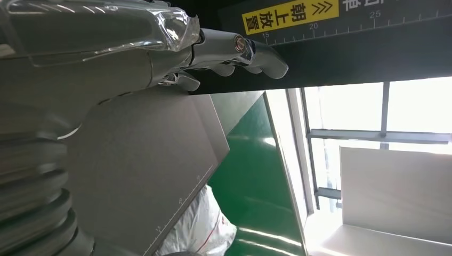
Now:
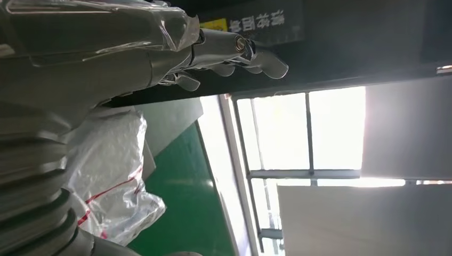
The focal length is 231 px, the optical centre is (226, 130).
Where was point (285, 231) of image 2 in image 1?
[345, 192]
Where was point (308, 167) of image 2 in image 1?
[379, 129]
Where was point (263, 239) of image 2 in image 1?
[320, 197]
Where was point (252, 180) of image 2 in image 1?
[311, 139]
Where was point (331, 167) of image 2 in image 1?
[409, 129]
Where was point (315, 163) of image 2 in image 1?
[389, 125]
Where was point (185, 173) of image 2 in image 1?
[254, 147]
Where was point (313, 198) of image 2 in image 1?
[382, 162]
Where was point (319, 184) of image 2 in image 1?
[390, 148]
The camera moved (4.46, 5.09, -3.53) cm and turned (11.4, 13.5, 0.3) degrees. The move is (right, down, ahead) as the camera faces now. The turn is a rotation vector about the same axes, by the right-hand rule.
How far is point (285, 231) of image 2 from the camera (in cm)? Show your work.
In image 1: (345, 192)
Lens distortion: small
Without the rotation = (345, 192) rotated by (-11.4, -13.5, -0.3) degrees = (289, 236)
Parallax in y = 236 - 231 = 5 px, too small to triangulate
Depth by eye ≈ 284.0 cm
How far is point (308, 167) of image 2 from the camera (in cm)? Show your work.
In image 1: (379, 129)
Lens distortion: small
Without the rotation = (379, 129) rotated by (-11.4, -13.5, -0.3) degrees = (312, 173)
Parallax in y = 173 - 167 = 6 px, too small to triangulate
Depth by eye ≈ 272.1 cm
